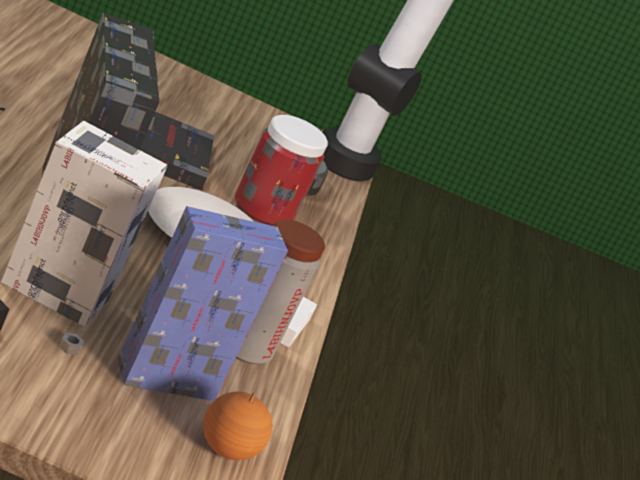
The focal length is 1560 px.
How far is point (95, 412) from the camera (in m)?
1.400
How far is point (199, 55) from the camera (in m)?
4.357
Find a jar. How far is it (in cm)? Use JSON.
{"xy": [281, 170], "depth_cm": 180.7}
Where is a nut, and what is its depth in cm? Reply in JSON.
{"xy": [71, 343], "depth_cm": 145.6}
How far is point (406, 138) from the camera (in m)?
4.447
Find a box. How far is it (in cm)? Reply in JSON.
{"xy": [83, 222], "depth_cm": 146.4}
